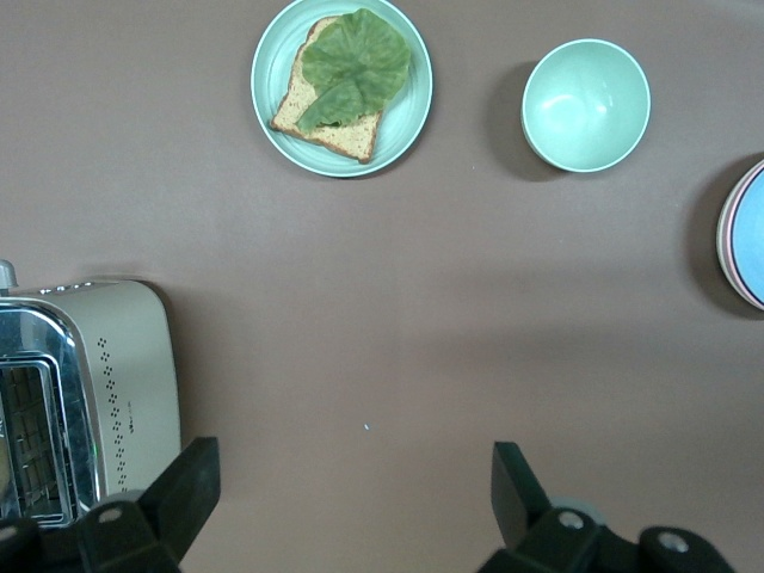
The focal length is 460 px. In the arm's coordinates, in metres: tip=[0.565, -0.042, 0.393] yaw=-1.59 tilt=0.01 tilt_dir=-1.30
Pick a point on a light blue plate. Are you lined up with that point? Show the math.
Light blue plate: at (404, 116)
Where the gripper would land: (375, 315)
Error right in the picture ≈ 0.039 m
Error up in the picture ≈ 0.229 m
Picture right, in the arm's axes = (cos(yaw), sin(yaw)) = (cos(-1.59), sin(-1.59)) = (-0.019, -1.000)
Picture up, in the arm's axes = (-sin(yaw), cos(yaw)) = (1.000, -0.019)
Move = error right · picture right + error up · picture up = 0.039 · (-0.019, -1.000) + 0.229 · (1.000, -0.019) = (0.228, -0.043) m
Target = tip + move = (0.565, -0.042) + (0.228, -0.043) = (0.793, -0.085) m
Distance to move = √(0.228² + (-0.043)²) = 0.232 m
Lined up (within 0.02 m)? 0.232 ≥ 0.02, so no
